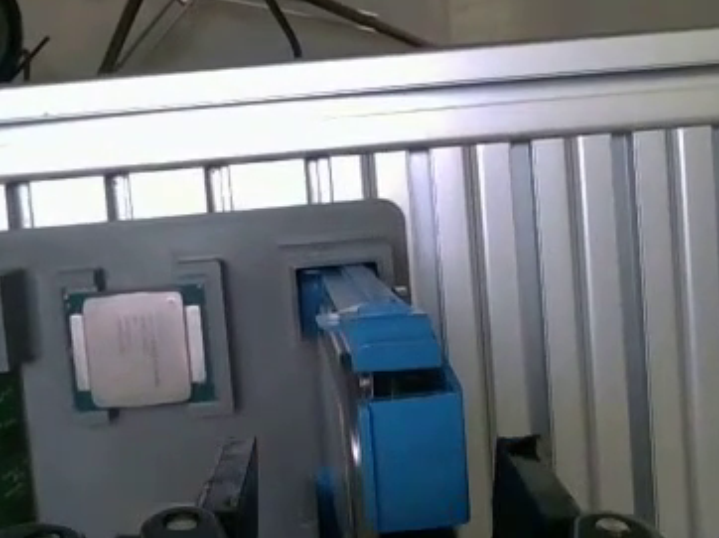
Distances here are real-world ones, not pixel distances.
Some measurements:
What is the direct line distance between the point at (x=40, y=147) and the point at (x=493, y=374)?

Around 20.0 cm

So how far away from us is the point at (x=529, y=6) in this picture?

Around 109.3 cm

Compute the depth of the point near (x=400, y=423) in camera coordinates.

Around 15.5 cm

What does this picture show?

It shows a gripper near a grey tray that holds a computer chip and a blue and metallic part.

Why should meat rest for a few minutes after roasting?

Resting helps the meat keep more of its juices when it is cut.

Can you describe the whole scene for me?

A grey plate holding a square silver computer chip sits on a ridged metal surface, with a blue and metallic part standing in a slot beside the chip. Two dark gripper fingers reach in from the bottom edge. Some dark cables or thin rods are visible behind the metal frame at the top.

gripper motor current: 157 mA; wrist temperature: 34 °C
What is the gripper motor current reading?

157 mA

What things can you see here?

Grey tray, square chip, blue part, gripper fingers, ridged metal surface

